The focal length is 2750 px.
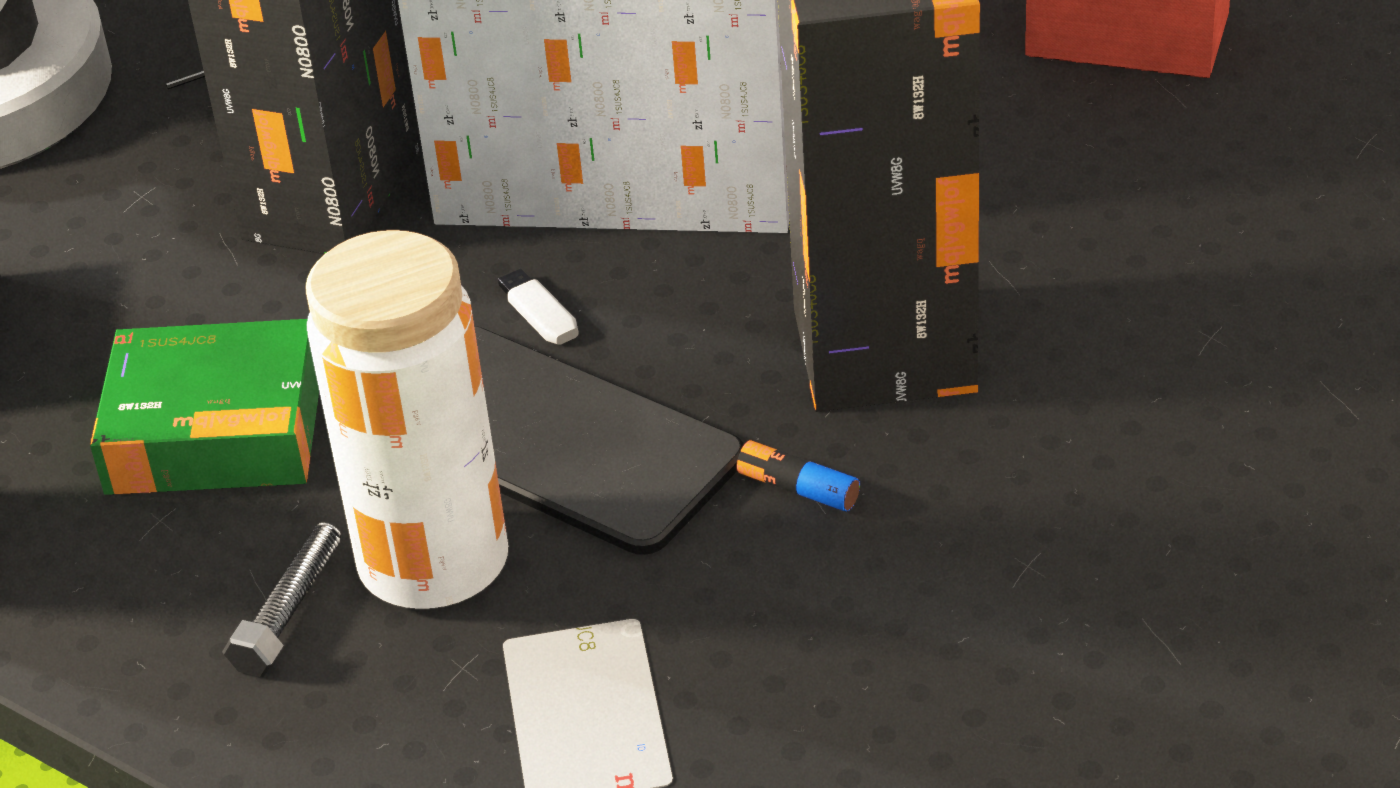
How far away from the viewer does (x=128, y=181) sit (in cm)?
131.1

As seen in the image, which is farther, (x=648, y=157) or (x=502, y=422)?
(x=648, y=157)

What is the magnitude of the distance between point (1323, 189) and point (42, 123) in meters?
0.604

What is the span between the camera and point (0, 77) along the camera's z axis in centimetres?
132.1

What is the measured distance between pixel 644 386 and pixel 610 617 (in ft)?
0.445

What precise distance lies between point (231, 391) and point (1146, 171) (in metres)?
0.430

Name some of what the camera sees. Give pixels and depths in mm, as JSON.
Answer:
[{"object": "plug", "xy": [539, 307], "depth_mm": 1209}, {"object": "phone", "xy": [597, 448], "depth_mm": 1138}]

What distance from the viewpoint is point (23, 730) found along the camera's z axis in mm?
1069

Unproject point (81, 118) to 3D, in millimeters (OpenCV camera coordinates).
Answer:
(-301, -134, 1341)

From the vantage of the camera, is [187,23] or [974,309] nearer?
[974,309]

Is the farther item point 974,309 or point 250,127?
point 250,127

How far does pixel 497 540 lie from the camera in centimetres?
108.2

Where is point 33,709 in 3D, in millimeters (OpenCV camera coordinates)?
(-257, 122, 1060)

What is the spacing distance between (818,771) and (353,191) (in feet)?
1.268

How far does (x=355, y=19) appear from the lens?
1.219m

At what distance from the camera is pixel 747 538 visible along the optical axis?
3.626 feet

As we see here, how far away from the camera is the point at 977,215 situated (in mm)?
1097

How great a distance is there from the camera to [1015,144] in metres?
1.288
